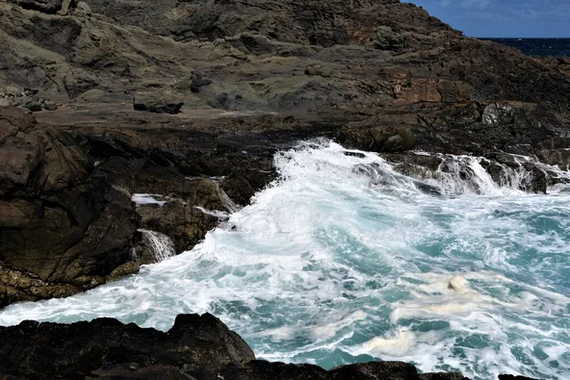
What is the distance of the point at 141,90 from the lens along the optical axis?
2346 centimetres

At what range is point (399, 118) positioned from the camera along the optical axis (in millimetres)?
20199

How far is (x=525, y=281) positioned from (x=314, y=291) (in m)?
3.84

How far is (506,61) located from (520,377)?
24734mm

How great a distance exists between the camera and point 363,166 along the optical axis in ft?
56.0

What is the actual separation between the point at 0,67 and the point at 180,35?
1192 cm

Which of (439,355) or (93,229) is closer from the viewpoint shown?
(439,355)

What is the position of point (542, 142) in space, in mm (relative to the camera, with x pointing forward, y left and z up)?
(19348, -8036, 1472)

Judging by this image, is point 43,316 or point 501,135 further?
point 501,135

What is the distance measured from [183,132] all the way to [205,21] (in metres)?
16.6

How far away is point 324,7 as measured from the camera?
113 ft

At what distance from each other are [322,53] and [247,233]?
1875 cm

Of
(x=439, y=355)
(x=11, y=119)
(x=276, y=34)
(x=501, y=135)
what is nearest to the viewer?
(x=439, y=355)

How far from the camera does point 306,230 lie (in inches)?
529

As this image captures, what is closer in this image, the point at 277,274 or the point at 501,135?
the point at 277,274

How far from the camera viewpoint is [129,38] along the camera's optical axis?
26922 millimetres

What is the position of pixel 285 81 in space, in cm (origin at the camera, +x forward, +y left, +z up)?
(2391, -2, 419)

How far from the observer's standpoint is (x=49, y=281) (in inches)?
401

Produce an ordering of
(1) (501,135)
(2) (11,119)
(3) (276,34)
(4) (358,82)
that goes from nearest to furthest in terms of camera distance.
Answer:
(2) (11,119)
(1) (501,135)
(4) (358,82)
(3) (276,34)

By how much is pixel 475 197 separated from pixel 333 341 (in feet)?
31.1

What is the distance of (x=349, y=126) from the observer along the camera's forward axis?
19077mm

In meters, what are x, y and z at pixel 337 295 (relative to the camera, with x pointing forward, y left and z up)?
(10.40, -0.88, -1.78)

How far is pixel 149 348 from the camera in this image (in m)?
6.13
